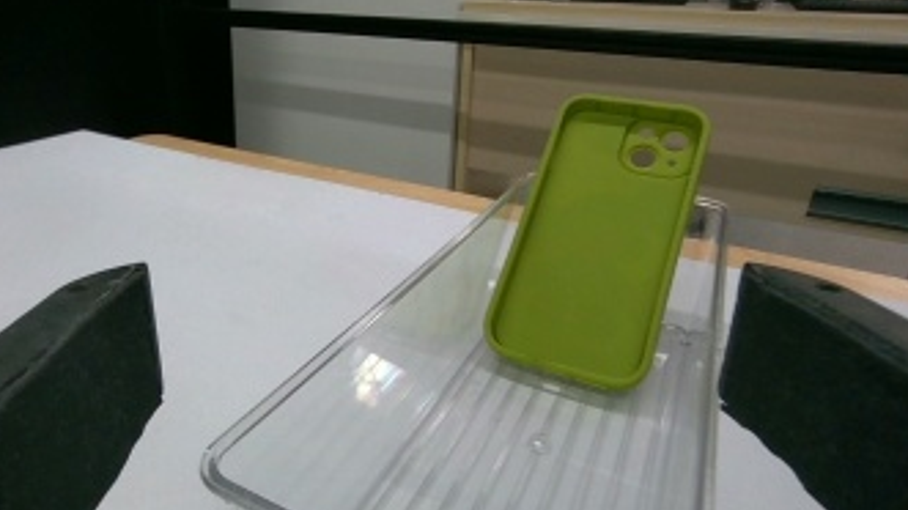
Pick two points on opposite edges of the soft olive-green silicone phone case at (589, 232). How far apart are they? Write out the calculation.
Real span ≈ 7.3 cm
Opposite edges: (524, 216), (675, 255)
Span in pixels = sqrt((675 - 524)^2 + (255 - 216)^2) = 156 px
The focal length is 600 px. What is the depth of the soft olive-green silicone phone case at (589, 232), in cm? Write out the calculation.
Distance = focal length * real span / span in pixels = 600 * 7.3 / 156 = 28.1 cm
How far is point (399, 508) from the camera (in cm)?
20.6
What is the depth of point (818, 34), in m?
1.114
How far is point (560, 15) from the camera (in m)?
1.320
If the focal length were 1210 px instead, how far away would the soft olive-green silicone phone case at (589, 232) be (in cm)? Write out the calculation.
Distance = focal length * real span / span in pixels = 1210 * 7.3 / 156 = 56.6 cm
